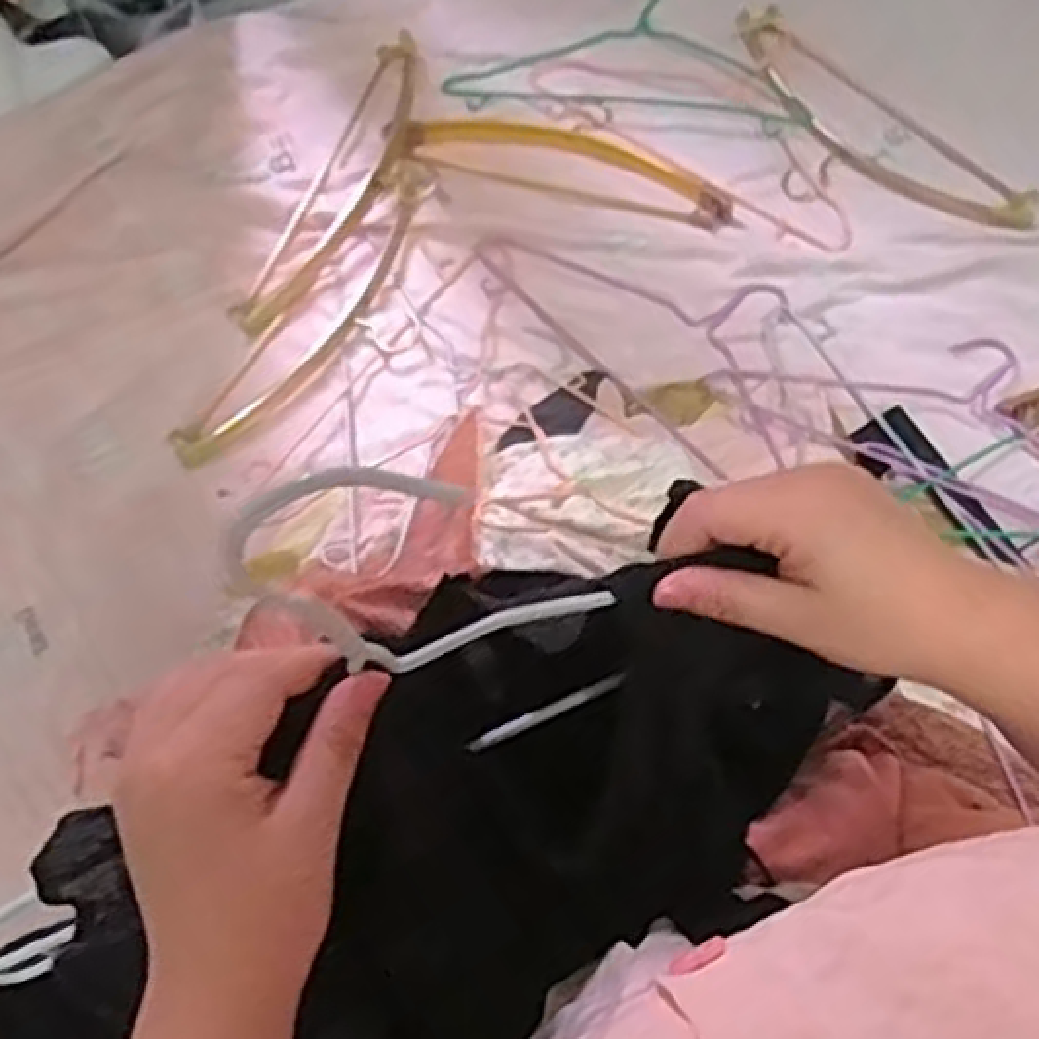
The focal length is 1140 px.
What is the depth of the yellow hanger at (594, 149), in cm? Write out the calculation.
Edges: (416, 123), (733, 208)
True size ≈ 33.4 cm
Size in pixels = √((733 - 416)² + (208 - 123)²) = 328 px
Depth = focal length · true size / size in pixels = 1140 · 33.4 / 328 = 116.1 cm
